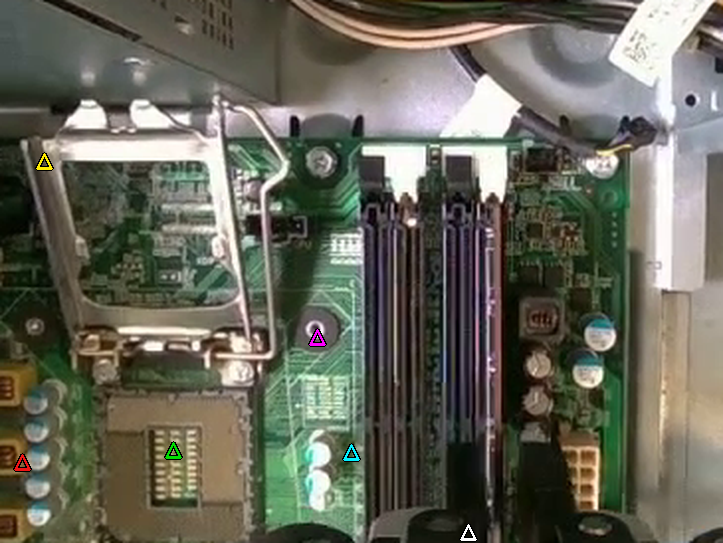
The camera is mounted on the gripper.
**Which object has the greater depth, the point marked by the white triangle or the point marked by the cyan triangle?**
the point marked by the cyan triangle

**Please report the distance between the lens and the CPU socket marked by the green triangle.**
22 cm

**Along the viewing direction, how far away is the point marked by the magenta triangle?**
21 cm

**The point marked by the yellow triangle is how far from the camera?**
19 cm

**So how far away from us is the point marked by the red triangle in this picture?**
21 cm

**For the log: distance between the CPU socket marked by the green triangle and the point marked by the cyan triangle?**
5 cm

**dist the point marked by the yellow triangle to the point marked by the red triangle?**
8 cm

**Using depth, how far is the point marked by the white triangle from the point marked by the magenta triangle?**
10 cm

